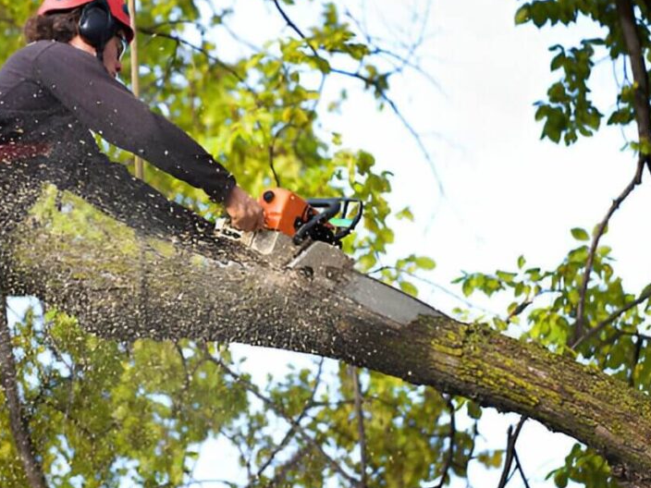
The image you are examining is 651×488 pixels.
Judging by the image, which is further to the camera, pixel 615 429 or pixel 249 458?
pixel 249 458

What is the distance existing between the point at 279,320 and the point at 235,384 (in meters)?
5.80

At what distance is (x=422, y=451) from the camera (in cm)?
1679

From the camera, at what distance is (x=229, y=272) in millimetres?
7973

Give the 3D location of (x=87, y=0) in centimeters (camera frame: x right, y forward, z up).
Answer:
(-81, 896, 83)

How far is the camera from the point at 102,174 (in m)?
8.26

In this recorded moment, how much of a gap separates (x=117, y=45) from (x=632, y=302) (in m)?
4.59

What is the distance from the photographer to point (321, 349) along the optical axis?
8.31 metres

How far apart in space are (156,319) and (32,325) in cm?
436

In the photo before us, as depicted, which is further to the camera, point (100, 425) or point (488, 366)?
point (100, 425)

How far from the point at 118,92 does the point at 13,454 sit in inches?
243

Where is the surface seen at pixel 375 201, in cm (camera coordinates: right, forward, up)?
(27, 1435, 23)

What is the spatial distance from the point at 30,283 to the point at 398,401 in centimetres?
916

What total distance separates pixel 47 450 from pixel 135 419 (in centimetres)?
49

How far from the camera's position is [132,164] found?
60.6 feet

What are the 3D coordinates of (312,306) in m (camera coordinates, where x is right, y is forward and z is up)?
(-0.04, 8.12, -0.19)

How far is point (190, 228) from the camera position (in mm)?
8212

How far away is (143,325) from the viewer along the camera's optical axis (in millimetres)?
8272

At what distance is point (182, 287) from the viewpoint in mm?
7958

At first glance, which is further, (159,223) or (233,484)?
(233,484)

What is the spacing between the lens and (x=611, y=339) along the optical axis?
1299cm
